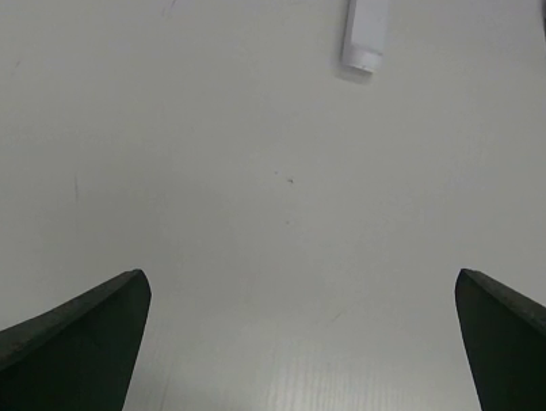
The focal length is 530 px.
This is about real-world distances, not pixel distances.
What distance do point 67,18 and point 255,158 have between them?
18.2 cm

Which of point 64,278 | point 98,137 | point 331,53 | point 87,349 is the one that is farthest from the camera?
point 331,53

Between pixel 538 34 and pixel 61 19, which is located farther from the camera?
pixel 538 34

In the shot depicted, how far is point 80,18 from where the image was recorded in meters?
0.424

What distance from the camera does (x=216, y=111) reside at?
16.32 inches

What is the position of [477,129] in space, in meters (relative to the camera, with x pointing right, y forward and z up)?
(0.176, 0.449, 0.065)

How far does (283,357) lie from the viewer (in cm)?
35.9

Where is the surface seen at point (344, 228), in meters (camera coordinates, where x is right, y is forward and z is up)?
(0.054, 0.398, -0.017)

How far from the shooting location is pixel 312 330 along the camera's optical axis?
368 mm

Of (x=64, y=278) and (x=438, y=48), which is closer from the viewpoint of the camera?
(x=64, y=278)

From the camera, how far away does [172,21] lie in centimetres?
43.6

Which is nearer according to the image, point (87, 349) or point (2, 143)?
point (87, 349)

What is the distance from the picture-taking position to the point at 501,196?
16.93 inches

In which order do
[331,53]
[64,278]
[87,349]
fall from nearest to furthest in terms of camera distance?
[87,349] < [64,278] < [331,53]

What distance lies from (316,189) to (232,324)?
120 millimetres

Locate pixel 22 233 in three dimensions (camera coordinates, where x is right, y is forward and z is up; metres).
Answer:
(-0.166, 0.361, -0.019)

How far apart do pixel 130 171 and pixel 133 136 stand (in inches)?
1.11

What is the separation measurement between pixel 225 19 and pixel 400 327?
0.283m

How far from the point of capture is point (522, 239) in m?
0.419

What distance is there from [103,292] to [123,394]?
2.8 cm

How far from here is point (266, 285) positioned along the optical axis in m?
0.374

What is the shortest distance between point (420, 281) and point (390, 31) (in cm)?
22.4

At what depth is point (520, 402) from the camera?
0.336 feet
